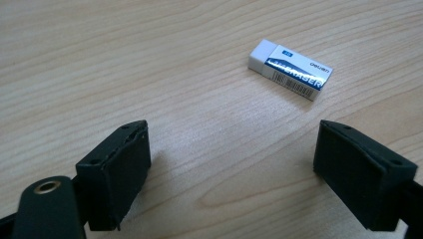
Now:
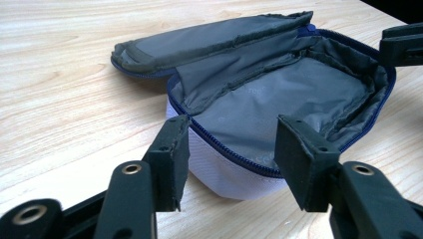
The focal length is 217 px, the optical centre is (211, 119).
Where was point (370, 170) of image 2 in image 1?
on the gripper
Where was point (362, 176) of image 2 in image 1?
on the gripper
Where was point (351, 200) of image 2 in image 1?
on the gripper
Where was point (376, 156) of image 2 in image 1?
out of view
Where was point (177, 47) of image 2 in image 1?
out of view
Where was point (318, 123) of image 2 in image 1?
out of view
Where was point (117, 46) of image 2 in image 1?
out of view
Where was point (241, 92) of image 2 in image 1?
out of view
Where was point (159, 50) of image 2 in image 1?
out of view
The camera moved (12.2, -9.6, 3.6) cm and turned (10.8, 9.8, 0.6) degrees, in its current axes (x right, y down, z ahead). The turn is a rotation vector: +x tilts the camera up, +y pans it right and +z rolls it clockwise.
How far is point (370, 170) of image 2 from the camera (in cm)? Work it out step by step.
In image 1: it moves with the camera, so can't triangulate
Depth by eye ≈ 6.6 cm
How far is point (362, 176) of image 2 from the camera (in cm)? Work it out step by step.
In image 1: it moves with the camera, so can't triangulate
Depth by eye ≈ 6.3 cm
